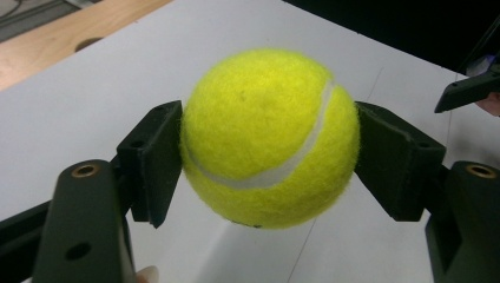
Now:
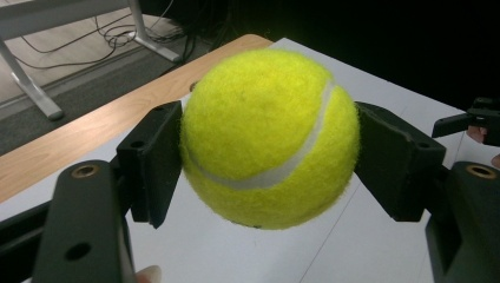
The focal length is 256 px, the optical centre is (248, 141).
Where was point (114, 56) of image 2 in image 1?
[22, 12]
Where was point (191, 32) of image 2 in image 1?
out of view
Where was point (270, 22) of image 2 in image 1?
out of view
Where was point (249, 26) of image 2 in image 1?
out of view
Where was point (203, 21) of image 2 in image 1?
out of view
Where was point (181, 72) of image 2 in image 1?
[63, 25]
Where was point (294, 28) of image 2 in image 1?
out of view
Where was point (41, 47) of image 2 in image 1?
out of view
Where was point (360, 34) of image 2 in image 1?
out of view
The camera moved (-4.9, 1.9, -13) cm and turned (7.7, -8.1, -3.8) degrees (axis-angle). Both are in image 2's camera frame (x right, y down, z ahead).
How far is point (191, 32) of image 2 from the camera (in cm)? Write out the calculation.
Same point in image 1: out of view, so can't triangulate
Estimated depth ≈ 190.9 cm
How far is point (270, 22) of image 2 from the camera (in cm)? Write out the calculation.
Same point in image 1: out of view, so can't triangulate
Estimated depth ≈ 151.7 cm
